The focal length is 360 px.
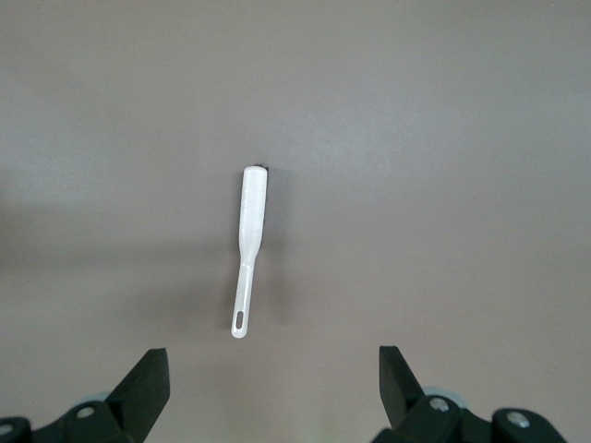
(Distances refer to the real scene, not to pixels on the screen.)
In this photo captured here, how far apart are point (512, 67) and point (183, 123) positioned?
572mm

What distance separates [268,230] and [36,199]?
40.9cm

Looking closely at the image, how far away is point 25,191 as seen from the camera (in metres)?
0.617

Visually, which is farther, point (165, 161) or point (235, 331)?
point (165, 161)

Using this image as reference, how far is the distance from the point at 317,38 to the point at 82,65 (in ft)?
1.300

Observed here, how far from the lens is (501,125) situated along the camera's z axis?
619 mm

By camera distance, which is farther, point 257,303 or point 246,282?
point 257,303

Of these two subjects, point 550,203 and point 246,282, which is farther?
point 550,203

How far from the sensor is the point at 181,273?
2.100ft

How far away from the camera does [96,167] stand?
2.016 ft

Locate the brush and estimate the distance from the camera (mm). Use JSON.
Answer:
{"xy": [249, 234], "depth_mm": 589}

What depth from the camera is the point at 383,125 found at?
61.6 cm

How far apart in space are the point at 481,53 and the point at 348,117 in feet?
0.824

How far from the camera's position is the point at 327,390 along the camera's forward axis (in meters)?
0.672

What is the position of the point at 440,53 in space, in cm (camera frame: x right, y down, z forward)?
(24.3, -28.9, 60.3)

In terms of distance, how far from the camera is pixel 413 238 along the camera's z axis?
0.640 m

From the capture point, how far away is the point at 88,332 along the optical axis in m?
0.649

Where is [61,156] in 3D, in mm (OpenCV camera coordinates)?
(-408, -115, 611)
